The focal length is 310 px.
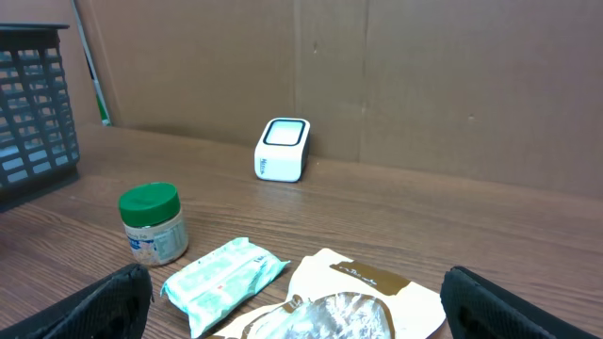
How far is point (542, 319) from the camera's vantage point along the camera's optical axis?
0.202 ft

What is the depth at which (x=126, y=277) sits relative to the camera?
0.270ft

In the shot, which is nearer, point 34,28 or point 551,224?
point 551,224

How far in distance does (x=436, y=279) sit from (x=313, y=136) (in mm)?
408

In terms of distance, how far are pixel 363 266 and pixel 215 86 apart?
1.881 feet

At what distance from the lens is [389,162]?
0.629 meters

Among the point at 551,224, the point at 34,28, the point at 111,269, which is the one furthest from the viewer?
the point at 34,28

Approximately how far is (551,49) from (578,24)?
0.039m

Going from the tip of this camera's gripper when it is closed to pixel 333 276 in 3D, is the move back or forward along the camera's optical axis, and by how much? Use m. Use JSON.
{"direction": "forward", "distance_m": 0.226}

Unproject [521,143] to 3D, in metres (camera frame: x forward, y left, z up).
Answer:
(0.518, -0.381, 0.042)

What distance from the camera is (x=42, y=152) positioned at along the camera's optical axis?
552 mm

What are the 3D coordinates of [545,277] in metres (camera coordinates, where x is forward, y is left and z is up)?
(0.346, -0.283, -0.125)

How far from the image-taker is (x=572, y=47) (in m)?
0.445

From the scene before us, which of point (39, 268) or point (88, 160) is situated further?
point (88, 160)

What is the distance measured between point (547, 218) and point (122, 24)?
1003 mm

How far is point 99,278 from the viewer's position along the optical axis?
0.360 metres

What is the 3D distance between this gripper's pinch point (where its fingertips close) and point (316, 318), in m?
0.200

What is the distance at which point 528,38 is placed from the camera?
462mm

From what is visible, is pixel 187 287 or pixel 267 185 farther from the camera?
pixel 267 185

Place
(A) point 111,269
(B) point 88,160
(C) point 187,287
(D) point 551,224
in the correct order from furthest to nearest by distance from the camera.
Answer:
(B) point 88,160, (D) point 551,224, (A) point 111,269, (C) point 187,287

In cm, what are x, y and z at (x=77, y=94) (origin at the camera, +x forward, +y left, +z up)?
(91.7, 67.0, 22.3)

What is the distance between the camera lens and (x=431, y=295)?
313mm

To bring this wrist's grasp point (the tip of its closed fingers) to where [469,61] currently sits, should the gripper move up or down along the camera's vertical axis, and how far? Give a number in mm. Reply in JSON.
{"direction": "up", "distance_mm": 212}

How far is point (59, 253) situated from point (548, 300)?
0.585 m

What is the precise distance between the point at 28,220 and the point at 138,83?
1.619 ft

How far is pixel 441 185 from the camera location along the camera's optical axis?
0.554 metres

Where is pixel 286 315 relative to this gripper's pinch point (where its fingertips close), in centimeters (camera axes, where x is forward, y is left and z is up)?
(18.5, 1.1, -10.1)
